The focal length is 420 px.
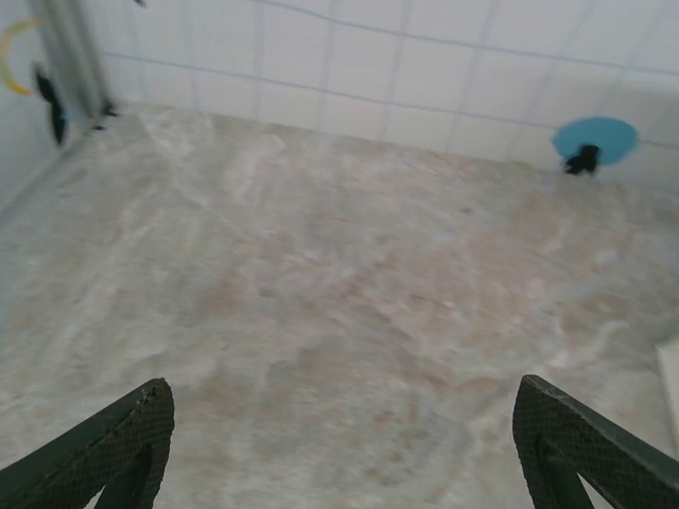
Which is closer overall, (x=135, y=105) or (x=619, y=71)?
(x=619, y=71)

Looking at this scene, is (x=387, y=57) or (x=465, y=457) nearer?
(x=465, y=457)

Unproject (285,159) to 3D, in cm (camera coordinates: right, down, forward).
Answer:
(-5.3, -9.9, 42.3)

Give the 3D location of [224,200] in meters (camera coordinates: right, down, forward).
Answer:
(-0.103, -0.050, 0.374)

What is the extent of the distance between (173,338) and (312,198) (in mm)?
177

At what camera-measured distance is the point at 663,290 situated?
0.356 m

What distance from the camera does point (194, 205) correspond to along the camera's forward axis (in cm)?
36.6

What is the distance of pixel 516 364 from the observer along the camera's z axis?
0.294 meters

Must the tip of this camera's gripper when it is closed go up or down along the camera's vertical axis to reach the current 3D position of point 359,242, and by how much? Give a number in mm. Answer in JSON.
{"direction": "up", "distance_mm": 45}

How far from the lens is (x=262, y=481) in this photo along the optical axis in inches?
8.98

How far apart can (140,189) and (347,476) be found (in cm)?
29.5

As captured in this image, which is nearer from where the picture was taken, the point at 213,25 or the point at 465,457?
the point at 465,457

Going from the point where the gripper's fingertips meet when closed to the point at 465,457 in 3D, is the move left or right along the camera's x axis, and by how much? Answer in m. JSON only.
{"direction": "right", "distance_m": 0.075}

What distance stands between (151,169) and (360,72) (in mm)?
232

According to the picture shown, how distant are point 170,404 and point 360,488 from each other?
0.174 m

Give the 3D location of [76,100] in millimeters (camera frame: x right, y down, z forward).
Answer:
(-292, -175, 460)

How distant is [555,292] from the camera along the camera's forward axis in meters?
0.341

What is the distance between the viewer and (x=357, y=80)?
1.447 ft

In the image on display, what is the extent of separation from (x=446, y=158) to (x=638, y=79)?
7.72 inches

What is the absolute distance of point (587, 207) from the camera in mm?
423

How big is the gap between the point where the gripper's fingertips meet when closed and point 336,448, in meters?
0.168

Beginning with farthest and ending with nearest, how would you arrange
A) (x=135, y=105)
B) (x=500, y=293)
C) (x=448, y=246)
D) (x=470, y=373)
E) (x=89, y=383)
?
(x=135, y=105)
(x=448, y=246)
(x=500, y=293)
(x=470, y=373)
(x=89, y=383)

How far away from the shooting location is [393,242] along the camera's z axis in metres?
0.361

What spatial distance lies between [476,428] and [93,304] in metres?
0.271

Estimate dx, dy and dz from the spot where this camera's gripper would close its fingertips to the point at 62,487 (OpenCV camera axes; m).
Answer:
(-0.041, 0.001, -0.036)

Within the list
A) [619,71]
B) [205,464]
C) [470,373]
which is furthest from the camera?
[619,71]

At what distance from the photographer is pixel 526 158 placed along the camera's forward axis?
0.482m
